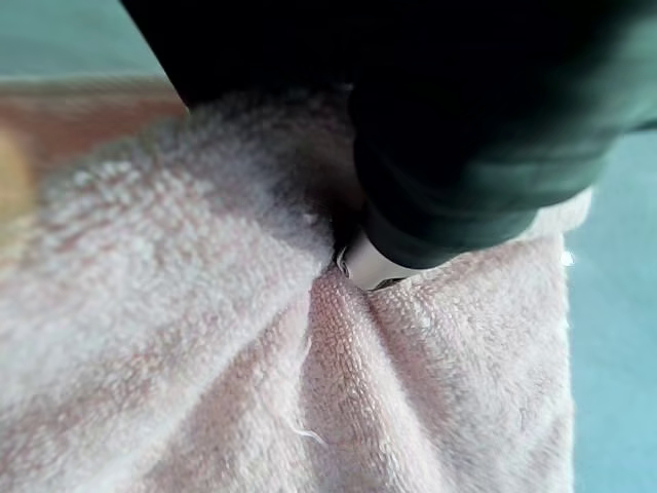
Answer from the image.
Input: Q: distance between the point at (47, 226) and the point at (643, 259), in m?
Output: 0.334 m
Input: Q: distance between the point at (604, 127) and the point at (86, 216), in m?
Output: 0.140 m
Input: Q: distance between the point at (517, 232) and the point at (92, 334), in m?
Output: 0.137 m
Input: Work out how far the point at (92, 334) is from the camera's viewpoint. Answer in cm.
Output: 11.5 cm
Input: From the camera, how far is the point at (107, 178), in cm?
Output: 10.9 cm
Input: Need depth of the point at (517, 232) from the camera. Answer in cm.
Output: 7.1 cm
